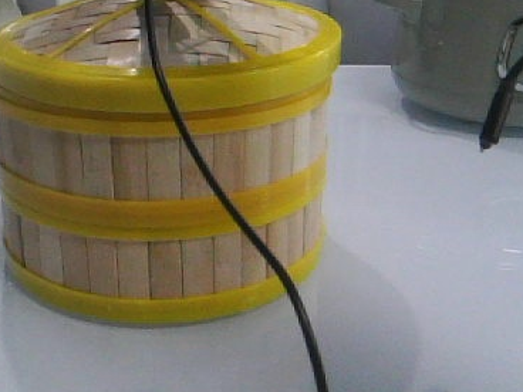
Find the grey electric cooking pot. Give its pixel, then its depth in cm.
(466, 17), 65.9 cm
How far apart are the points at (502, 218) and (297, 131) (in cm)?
22.6
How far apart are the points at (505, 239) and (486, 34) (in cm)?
24.1
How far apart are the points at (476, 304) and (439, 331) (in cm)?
4.1
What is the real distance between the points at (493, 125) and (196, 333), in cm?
20.6
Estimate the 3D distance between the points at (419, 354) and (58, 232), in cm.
21.1
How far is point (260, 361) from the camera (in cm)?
37.5
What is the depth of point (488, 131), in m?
0.262
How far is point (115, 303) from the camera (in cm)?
39.6
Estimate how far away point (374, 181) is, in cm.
60.1
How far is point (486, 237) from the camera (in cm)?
50.7
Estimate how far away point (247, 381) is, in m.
0.362
